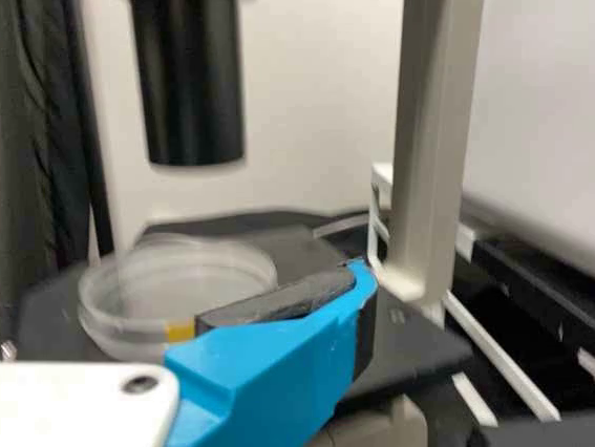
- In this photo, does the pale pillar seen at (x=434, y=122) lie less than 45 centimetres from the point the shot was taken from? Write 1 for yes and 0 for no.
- 1
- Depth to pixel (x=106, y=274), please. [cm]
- about 22.7 centimetres
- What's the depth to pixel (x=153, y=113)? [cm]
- about 20.3 centimetres
